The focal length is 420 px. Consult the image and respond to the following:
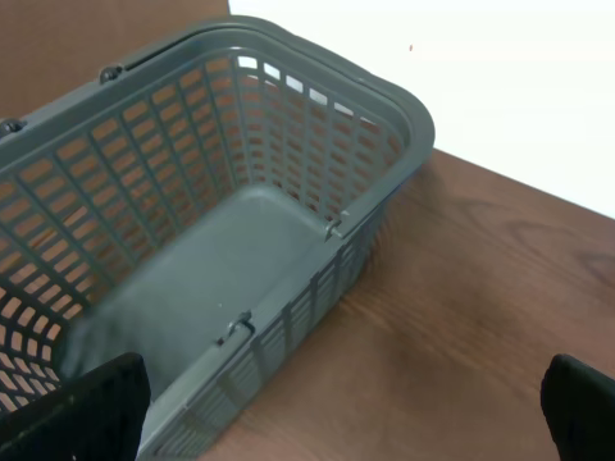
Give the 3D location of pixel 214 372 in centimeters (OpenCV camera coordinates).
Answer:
(-5.5, 8.5, 25.5)

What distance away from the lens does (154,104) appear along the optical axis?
458mm

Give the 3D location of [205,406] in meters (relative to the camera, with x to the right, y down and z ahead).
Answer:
(-0.076, 0.134, 0.322)

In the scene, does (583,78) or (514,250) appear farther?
(514,250)

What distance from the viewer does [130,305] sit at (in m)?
0.552

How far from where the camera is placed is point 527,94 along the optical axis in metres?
0.576

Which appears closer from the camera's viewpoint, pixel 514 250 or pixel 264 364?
pixel 264 364

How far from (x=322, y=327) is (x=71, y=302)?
304 millimetres

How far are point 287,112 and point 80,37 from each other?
30.1cm

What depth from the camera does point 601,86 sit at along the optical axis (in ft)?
1.680

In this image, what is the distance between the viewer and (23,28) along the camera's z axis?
1.673 ft

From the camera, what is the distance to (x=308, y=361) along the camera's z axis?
52.9cm

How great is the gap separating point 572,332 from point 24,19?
78.6cm

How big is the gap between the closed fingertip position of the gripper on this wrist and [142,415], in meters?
0.050

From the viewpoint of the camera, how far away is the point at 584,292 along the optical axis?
566mm

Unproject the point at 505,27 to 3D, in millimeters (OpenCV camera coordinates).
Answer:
(263, -270, 528)

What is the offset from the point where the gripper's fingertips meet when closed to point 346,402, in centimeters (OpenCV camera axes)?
(4.1, 17.5, 40.5)

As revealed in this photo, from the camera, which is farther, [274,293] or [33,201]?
[33,201]

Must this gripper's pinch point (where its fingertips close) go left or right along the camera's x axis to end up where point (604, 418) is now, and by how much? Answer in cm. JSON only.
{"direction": "right", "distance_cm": 4.6}

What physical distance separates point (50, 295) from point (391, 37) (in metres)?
0.576

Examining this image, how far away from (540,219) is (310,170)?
0.384 m

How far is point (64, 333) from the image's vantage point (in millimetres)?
519

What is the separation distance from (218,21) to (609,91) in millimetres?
498

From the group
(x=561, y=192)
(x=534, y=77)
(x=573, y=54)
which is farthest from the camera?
(x=561, y=192)

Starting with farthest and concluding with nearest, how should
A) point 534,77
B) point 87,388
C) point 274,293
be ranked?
point 534,77 > point 274,293 > point 87,388

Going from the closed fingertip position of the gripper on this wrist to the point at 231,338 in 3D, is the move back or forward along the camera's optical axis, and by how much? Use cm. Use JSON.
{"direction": "forward", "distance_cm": 16.6}

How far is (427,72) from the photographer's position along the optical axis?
0.639m
